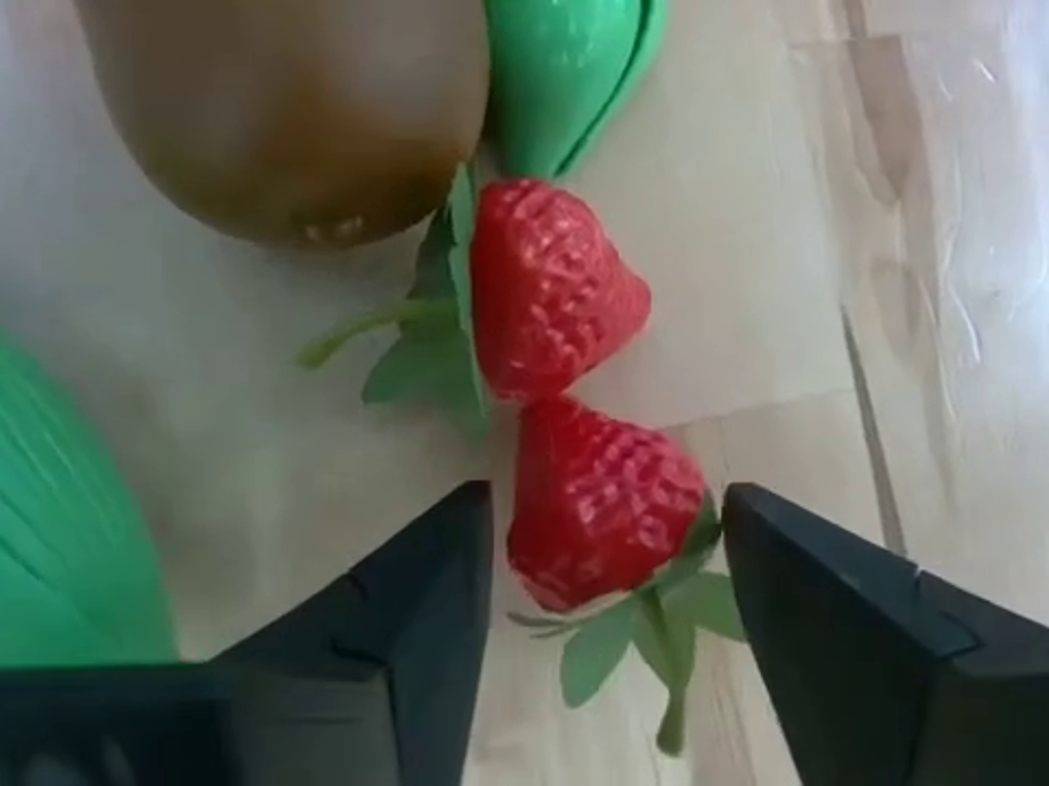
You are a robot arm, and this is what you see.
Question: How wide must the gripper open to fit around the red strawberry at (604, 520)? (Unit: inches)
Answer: Approx. 1 inch.

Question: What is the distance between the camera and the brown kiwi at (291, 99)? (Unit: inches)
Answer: Approx. 3 inches.

